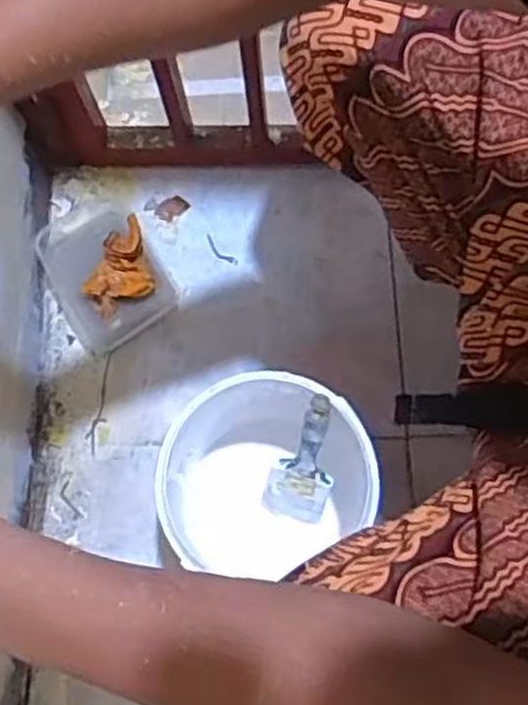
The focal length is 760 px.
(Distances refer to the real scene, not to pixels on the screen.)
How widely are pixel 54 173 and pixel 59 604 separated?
66.3 centimetres

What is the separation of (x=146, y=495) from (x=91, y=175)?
394mm

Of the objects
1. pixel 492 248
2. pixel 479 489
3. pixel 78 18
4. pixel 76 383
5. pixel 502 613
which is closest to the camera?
pixel 78 18

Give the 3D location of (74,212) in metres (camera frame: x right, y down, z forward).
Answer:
(-0.232, -0.171, 0.909)

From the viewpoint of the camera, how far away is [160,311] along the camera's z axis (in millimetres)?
872

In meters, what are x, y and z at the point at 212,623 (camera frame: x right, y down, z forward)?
(-0.024, 0.124, 0.359)

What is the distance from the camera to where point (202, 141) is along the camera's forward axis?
89.6 centimetres

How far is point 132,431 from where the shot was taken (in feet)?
2.79

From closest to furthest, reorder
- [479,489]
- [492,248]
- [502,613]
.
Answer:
1. [502,613]
2. [479,489]
3. [492,248]

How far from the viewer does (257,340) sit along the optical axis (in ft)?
2.90

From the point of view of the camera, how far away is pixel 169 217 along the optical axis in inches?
36.09

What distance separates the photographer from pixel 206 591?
1.228 ft

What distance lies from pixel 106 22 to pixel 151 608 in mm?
281

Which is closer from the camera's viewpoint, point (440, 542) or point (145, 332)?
point (440, 542)

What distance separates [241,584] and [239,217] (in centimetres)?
60.0

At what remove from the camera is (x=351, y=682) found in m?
0.35

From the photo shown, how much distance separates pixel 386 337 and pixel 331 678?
55.7cm

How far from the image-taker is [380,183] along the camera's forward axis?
0.58 m

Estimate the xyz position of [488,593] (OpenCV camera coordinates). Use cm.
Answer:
(12.1, 13.0, 42.5)

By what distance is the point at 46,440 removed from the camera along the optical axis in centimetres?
85.1

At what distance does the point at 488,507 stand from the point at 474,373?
109mm

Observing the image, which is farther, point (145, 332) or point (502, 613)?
point (145, 332)

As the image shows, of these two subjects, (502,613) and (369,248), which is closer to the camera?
(502,613)
